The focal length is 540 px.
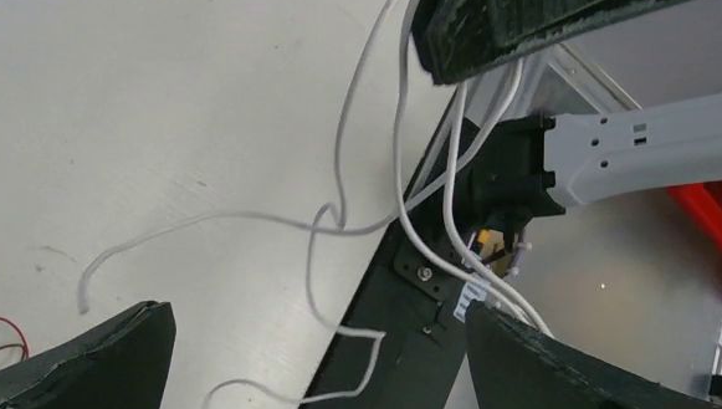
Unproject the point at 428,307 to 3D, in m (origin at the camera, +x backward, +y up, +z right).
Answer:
(-0.530, -0.102, 0.065)

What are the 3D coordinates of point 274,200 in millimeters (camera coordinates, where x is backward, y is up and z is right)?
(-480, 3, -78)

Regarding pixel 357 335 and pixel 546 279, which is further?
pixel 546 279

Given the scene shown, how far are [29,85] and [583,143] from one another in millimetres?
424

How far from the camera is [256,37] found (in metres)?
0.508

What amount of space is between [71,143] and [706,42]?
68.8cm

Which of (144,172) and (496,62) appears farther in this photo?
(144,172)

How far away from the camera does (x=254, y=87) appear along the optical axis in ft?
1.623

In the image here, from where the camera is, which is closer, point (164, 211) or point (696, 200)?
point (164, 211)

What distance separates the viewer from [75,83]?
0.421 metres

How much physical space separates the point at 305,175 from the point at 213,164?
3.37 inches

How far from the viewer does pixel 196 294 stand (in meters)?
0.429

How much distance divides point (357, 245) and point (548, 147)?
187 mm

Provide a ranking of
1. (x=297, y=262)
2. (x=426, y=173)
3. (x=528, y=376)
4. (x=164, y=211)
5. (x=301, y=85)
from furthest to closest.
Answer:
(x=426, y=173), (x=301, y=85), (x=297, y=262), (x=164, y=211), (x=528, y=376)

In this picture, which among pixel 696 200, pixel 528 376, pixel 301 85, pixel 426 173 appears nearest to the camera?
pixel 528 376

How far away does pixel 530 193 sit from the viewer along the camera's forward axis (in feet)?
1.431

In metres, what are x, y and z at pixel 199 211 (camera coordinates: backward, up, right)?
(-0.446, -0.007, -0.136)

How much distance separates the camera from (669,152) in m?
0.385

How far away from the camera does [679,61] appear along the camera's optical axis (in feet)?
2.260

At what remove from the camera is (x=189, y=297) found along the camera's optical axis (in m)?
0.425

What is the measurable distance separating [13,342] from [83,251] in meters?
0.081

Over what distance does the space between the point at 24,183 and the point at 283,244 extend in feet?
0.688

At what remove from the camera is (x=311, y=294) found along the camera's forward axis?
1.560ft
